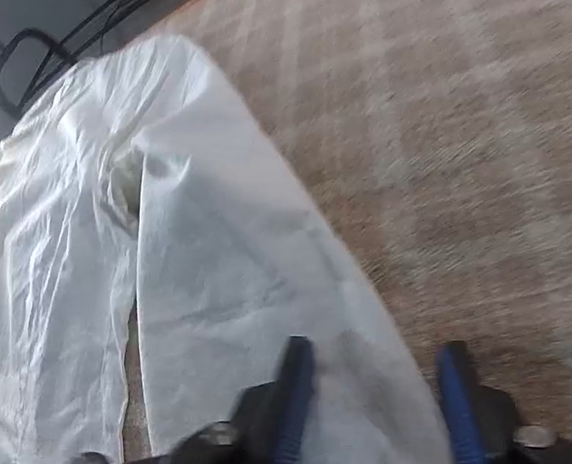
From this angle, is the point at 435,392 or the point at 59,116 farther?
the point at 59,116

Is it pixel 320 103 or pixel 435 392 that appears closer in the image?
pixel 435 392

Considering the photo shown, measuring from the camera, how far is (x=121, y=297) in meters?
0.20

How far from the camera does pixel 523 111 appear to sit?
0.458 feet

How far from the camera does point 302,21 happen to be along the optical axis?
0.813 ft

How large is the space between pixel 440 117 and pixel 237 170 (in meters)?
0.08

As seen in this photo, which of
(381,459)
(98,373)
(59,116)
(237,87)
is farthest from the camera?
(59,116)

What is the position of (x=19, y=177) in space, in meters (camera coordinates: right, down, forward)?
(-0.263, -0.051, 0.385)

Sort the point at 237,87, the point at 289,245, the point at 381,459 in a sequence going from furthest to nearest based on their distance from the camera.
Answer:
the point at 237,87
the point at 289,245
the point at 381,459

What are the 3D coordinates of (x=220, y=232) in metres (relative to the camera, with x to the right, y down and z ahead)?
(-0.023, 0.000, 0.157)

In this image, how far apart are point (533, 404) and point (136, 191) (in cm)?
20.1

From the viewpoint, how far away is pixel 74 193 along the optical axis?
11.07 inches

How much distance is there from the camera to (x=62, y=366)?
208 mm

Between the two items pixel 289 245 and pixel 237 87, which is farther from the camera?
pixel 237 87

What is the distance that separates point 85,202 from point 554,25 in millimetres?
267

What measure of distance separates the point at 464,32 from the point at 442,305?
4.91 inches

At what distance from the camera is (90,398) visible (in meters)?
0.19

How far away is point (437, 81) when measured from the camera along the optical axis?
0.17 metres

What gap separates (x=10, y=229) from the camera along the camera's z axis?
1.104 ft

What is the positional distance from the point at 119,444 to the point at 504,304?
0.514 feet

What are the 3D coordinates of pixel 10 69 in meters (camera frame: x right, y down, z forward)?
(-0.816, -0.450, 1.074)

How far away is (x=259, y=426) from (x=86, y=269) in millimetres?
179

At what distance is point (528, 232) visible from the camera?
11.9 centimetres
